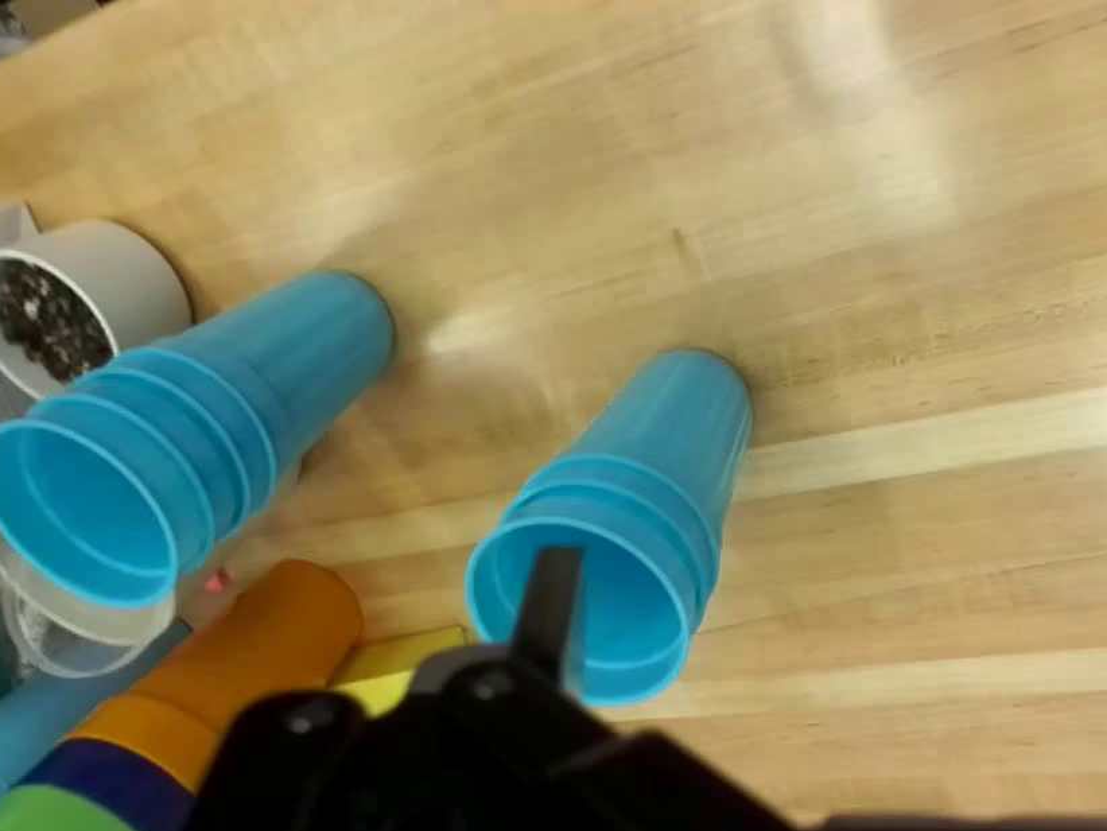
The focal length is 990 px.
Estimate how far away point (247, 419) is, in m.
0.366
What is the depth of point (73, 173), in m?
0.468
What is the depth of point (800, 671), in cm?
50.9
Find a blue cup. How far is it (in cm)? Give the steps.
Location: (628, 500)
Edges: (549, 464), (718, 570)
Size in the image = √((718 − 549)² + (570 − 464)²) = 199 px
Actual size ≈ 6.6 cm
Depth = focal length × actual size / size in the image = 990 × 6.6 / 199 = 32.8 cm
